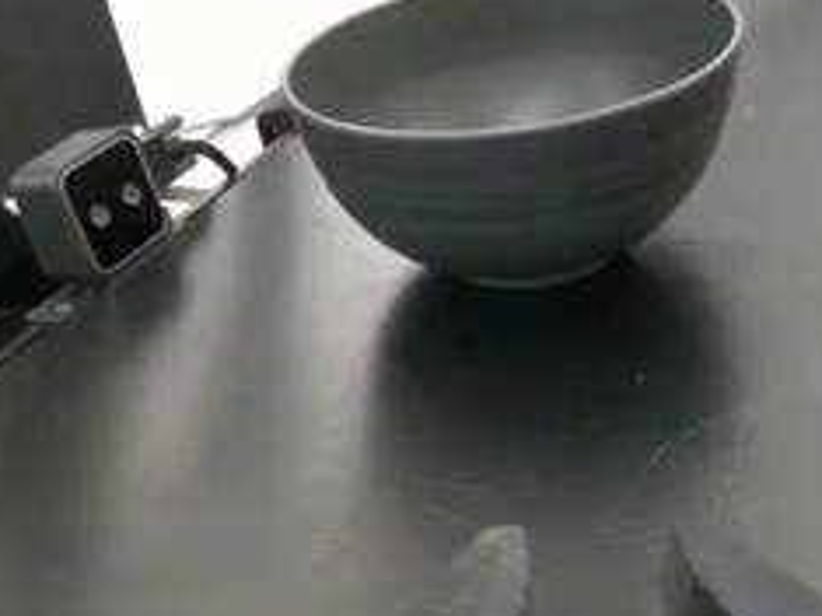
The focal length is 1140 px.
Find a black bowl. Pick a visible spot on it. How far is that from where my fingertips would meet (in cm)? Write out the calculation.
Where the fingertips would meet: pixel (593, 568), depth ≈ 10.9 cm
Black bowl: pixel (568, 85), depth ≈ 42.5 cm
Ahead = object depth − fingertip depth = 42.5 − 10.9 = 31.6 cm
Right of the fingertips ≈ 2.1 cm
Down from the fingertips ≈ -12.7 cm
Straight-line distance = √(ahead² + right² + down²) = √(31.6² + 2.1² + (-12.7)²) = 34.1 cm
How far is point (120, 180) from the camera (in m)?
0.434
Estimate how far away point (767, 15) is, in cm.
58.0
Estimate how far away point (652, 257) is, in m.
0.397
